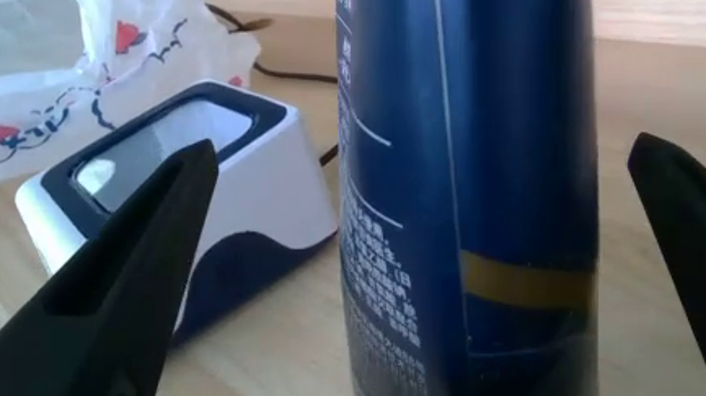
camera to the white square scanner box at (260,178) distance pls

20.6 centimeters

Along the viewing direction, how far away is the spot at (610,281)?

19.7 centimeters

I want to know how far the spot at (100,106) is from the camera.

31.2 centimeters

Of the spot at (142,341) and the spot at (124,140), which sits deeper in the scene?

the spot at (124,140)

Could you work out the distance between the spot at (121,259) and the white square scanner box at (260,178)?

11.7 centimeters

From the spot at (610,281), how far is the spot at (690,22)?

24.5 centimeters

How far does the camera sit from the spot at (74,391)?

6.9 centimeters

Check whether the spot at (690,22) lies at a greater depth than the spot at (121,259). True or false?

true

